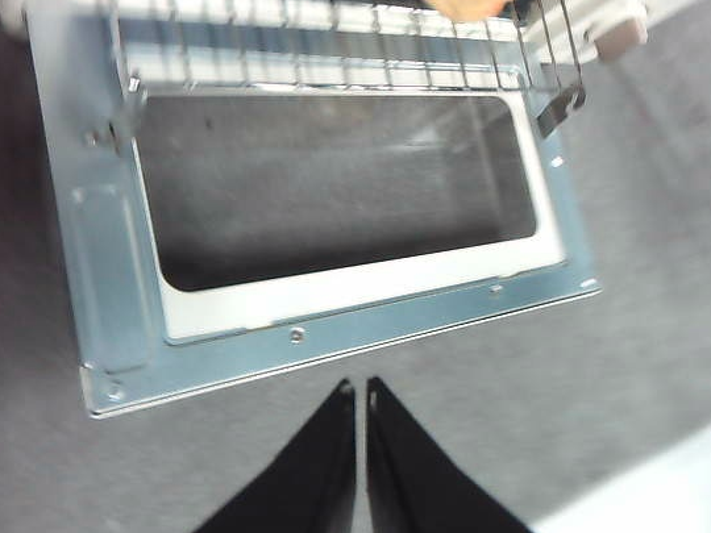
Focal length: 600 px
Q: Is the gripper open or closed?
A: Closed, or very nearly so.
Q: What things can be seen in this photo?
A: A metal oven door with a glass window, a wire rack, part of an orange-brown item, a grey surface and dark gripper fingers.
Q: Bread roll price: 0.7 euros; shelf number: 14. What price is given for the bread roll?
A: The bread roll's price is given as 0.7 euros.
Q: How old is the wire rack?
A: Can't tell from the photo.
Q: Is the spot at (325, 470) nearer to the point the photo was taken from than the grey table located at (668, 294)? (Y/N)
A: Y
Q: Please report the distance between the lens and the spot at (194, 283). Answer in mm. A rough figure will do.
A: 289 millimeters
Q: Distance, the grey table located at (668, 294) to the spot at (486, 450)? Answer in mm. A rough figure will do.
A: 228 millimeters
